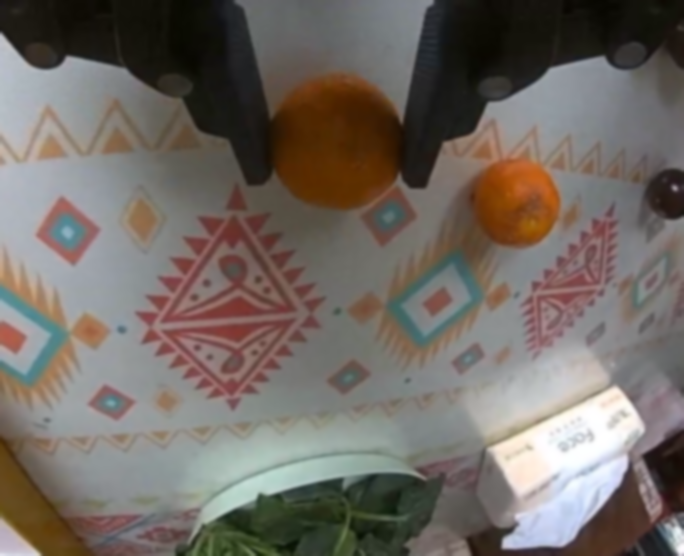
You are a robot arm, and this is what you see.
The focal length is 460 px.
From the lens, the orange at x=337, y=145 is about ten centimetres away.
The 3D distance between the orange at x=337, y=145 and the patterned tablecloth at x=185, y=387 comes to fourteen centimetres.
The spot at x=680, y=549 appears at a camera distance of three hundred ninety-one centimetres.
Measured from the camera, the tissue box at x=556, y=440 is thirty-two centimetres away.
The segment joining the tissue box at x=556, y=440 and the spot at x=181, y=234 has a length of thirty-two centimetres.
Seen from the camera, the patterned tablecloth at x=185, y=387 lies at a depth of nineteen centimetres.
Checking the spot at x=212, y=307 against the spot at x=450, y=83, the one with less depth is the spot at x=450, y=83.
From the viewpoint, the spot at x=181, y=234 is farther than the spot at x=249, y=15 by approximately four centimetres.
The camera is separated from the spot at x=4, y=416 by sixteen centimetres.
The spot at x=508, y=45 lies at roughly six centimetres from the camera.
